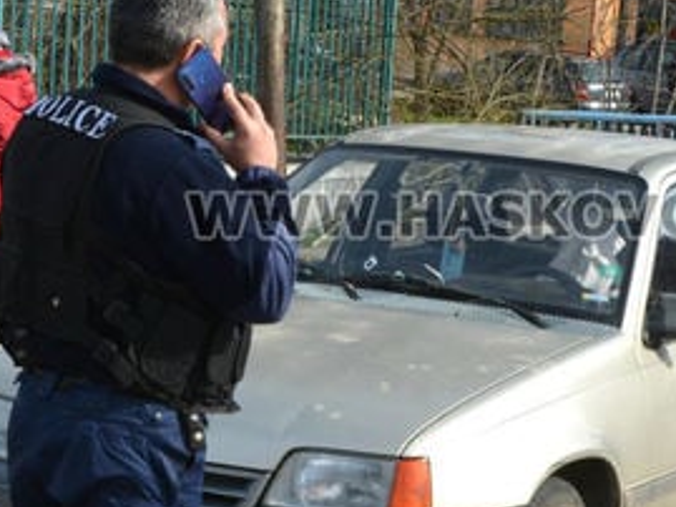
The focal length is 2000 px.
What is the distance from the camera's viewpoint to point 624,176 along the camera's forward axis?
671 centimetres

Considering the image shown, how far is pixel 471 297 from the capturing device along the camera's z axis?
6.42m

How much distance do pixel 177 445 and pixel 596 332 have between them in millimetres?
2502

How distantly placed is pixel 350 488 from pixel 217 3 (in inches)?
66.1

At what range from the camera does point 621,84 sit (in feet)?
64.7

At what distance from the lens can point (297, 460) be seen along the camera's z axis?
533cm

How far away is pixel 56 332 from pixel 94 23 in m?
9.45

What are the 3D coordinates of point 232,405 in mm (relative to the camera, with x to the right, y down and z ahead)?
(-213, 309, 4080)

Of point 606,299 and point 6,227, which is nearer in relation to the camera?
point 6,227

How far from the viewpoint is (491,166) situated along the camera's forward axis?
682 centimetres

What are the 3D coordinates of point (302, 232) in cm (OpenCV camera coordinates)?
(-12, -7, 692)

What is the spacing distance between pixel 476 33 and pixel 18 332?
14655 millimetres

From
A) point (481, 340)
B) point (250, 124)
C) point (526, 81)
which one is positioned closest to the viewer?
point (250, 124)

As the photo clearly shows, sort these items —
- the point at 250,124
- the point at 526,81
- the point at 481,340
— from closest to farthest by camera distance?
the point at 250,124
the point at 481,340
the point at 526,81

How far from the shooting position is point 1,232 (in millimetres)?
4107

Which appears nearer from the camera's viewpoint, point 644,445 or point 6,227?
point 6,227

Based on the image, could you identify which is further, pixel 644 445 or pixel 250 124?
pixel 644 445

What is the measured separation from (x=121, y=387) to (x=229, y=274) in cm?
30

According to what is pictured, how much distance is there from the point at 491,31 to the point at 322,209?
466 inches

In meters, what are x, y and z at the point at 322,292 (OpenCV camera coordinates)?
(-0.05, 0.13, 6.54)

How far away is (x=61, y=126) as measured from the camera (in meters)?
3.94

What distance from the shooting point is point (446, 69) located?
18.2 m

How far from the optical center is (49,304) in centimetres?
390
